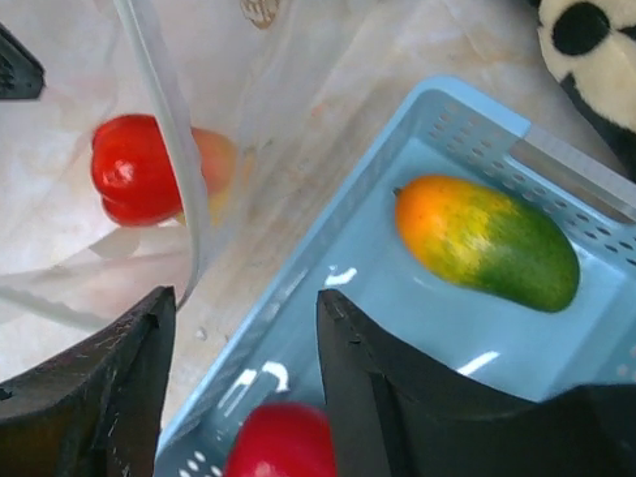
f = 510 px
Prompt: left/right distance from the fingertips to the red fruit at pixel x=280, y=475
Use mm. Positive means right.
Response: 16

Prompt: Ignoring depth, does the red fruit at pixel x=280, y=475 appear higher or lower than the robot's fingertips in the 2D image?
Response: lower

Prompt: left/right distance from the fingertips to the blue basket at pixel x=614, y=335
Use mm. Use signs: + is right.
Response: 237

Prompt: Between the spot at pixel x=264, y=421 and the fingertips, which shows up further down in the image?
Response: the spot at pixel x=264, y=421

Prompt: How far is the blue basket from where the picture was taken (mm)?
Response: 331

